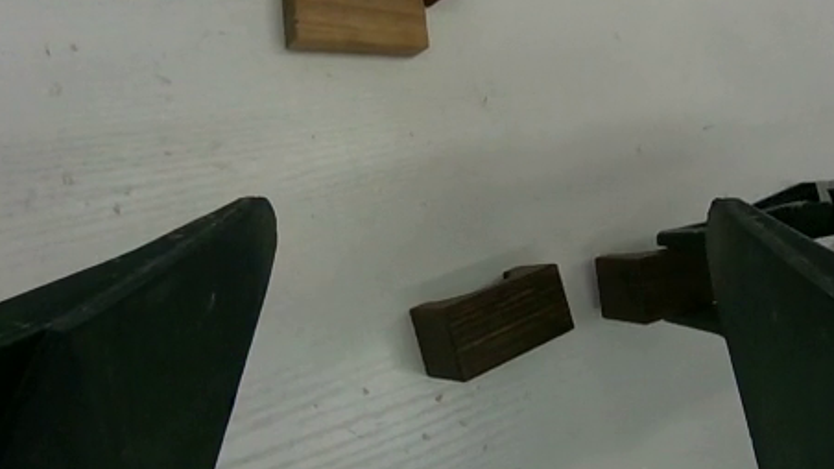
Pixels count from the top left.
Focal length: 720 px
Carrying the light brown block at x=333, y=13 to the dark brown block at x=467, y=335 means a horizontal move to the right in the frame.
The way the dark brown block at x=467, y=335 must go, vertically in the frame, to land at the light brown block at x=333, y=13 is up.
